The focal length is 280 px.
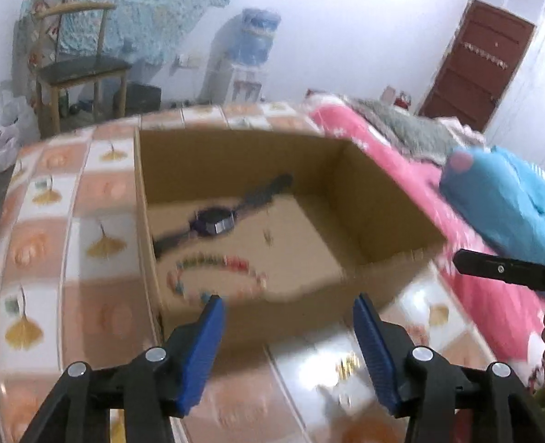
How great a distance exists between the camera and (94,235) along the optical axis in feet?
0.929

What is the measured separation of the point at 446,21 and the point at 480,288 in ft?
9.695

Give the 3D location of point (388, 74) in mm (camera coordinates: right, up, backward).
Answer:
(1055, 1375, -2199)

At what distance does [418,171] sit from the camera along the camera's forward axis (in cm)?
64.0

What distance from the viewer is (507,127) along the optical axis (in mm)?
1809

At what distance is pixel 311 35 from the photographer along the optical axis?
1.719 m

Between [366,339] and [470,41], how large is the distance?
324.5 centimetres

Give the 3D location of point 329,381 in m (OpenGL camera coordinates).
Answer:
(0.054, -0.154, -0.236)

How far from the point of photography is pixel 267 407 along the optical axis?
0.672 feet

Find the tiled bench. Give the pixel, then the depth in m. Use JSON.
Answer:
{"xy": [73, 233], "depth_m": 0.273}

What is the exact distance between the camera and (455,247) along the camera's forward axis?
0.430m

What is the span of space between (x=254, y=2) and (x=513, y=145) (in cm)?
244.7

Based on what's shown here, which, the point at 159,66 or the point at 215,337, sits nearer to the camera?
the point at 215,337

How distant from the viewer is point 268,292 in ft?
0.923

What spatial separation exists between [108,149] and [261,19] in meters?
1.428

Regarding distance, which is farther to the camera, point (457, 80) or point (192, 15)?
point (457, 80)

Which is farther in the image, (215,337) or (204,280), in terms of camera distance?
(204,280)

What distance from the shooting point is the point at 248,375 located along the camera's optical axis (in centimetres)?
22.4
